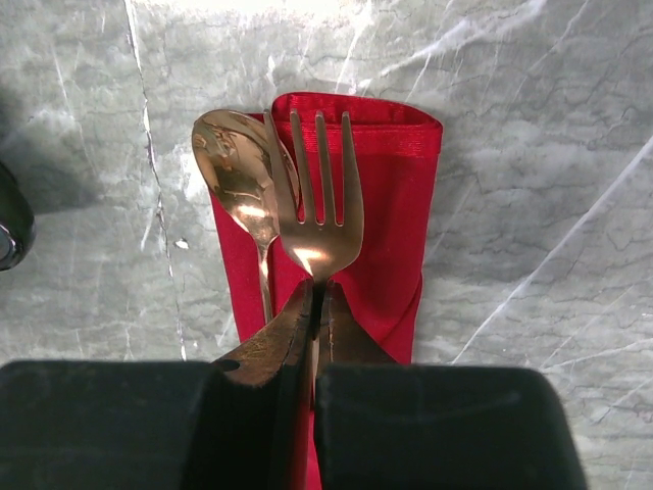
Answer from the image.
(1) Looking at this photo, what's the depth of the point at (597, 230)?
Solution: Approx. 5.9 inches.
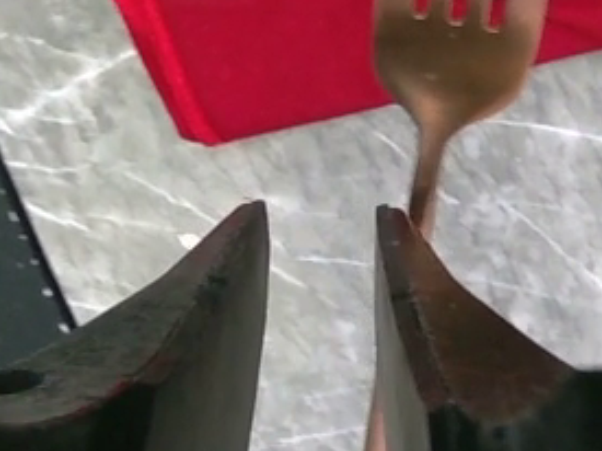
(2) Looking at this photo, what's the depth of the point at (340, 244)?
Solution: Approx. 14.9 inches.
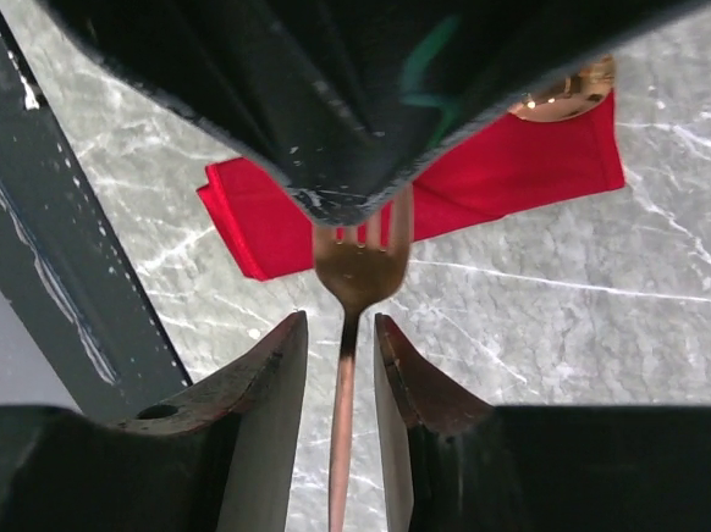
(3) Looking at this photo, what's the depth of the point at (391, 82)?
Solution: Approx. 2.8 inches.
